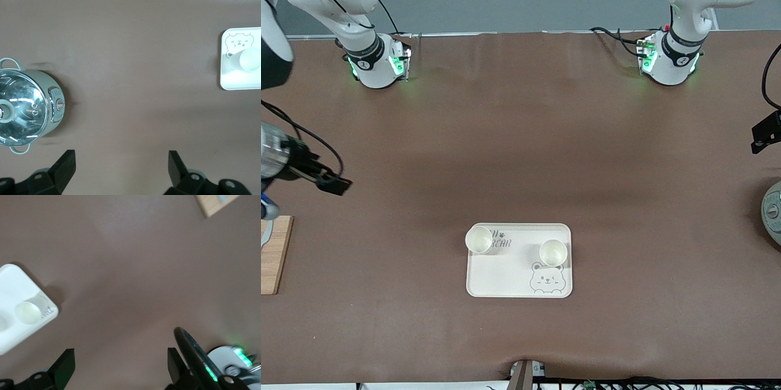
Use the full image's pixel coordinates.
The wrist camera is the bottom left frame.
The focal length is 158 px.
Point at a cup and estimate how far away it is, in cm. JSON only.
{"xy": [28, 312], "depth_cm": 50.5}
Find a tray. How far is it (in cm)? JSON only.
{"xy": [12, 333], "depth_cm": 55.6}
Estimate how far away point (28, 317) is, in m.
0.48
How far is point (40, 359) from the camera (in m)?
0.61
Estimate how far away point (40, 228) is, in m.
0.46
